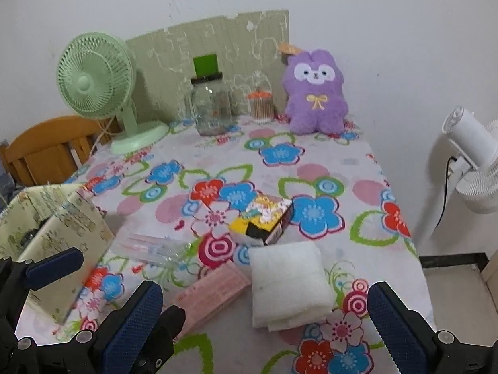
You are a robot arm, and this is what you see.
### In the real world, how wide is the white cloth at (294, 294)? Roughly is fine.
About 7 cm

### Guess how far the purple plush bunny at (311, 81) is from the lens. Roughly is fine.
About 47 cm

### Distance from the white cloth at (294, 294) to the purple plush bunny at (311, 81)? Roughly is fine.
About 44 cm

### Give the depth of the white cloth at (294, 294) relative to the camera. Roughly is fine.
About 21 cm

